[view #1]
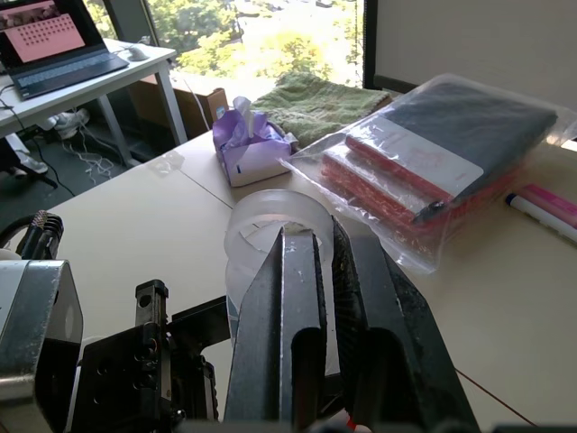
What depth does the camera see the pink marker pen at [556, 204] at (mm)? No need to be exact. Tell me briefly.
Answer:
375 mm, roughly.
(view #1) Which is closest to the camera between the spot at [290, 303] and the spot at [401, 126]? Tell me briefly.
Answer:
The spot at [290, 303] is nearer the lens.
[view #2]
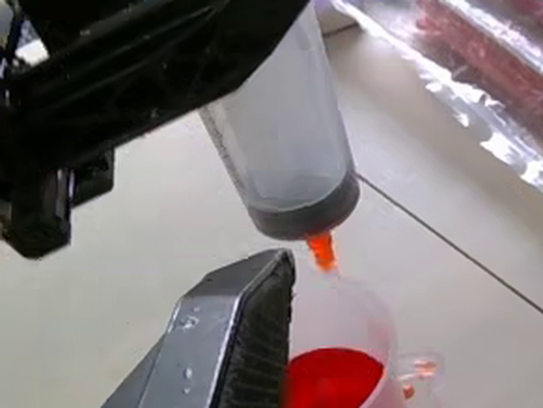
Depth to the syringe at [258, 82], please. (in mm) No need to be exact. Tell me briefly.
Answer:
Close to 197 mm.
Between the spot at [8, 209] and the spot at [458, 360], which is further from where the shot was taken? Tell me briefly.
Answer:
It's the spot at [458, 360].
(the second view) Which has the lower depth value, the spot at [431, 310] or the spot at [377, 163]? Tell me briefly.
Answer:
The closer one is the spot at [431, 310].
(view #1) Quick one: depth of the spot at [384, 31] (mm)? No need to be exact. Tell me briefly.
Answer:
797 mm from the camera.
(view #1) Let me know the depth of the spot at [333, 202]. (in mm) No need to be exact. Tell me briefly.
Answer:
The camera is 412 mm from the spot at [333, 202].
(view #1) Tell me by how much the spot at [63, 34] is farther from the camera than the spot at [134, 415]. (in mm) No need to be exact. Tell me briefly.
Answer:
My estimate is 959 mm.
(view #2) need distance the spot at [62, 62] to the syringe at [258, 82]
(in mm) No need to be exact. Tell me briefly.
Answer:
Around 48 mm.
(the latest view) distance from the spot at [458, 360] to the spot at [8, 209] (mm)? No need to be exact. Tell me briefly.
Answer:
Roughly 220 mm.
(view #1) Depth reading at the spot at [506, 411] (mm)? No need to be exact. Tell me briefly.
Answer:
Approximately 253 mm.
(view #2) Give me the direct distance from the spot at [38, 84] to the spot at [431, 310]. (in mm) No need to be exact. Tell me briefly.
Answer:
Around 239 mm, point to point.
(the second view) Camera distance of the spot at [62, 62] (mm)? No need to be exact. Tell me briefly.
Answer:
Around 182 mm.
